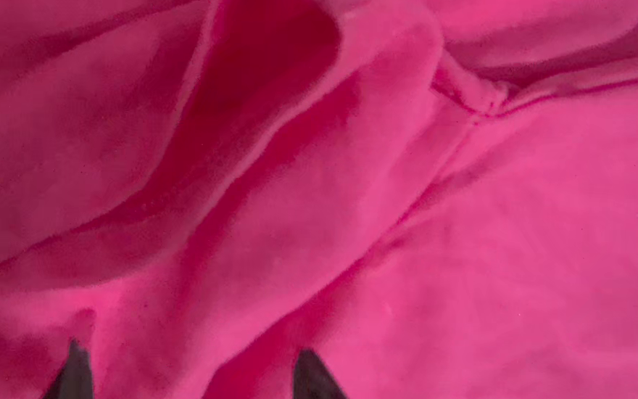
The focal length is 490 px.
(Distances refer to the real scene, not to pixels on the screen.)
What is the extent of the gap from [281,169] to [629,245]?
102 mm

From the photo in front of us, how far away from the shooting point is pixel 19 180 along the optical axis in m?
0.102

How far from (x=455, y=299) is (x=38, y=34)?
129mm

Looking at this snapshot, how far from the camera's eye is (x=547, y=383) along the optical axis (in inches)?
6.71

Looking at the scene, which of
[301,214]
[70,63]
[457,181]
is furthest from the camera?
[457,181]

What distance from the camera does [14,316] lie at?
0.123 meters

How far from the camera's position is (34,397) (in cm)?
12.3

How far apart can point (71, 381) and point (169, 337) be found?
0.052 m

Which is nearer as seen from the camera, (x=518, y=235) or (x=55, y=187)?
(x=55, y=187)

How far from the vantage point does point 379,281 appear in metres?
0.148

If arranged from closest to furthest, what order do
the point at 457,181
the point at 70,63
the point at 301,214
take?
1. the point at 70,63
2. the point at 301,214
3. the point at 457,181

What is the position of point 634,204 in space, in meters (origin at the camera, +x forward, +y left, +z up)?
(0.160, -0.082, 0.001)

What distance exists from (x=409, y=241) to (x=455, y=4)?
6.1 centimetres

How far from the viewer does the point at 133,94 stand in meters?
0.109

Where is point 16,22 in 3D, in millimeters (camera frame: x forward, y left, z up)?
(96, 69, 37)

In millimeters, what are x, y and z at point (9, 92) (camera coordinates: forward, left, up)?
(95, 69, 21)

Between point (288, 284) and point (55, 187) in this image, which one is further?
point (288, 284)

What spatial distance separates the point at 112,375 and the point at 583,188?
5.42 inches

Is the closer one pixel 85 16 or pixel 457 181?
pixel 85 16

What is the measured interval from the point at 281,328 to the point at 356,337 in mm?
20

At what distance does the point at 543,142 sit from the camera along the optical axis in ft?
0.475

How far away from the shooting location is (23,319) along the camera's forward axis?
124 millimetres

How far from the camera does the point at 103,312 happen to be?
13.4cm
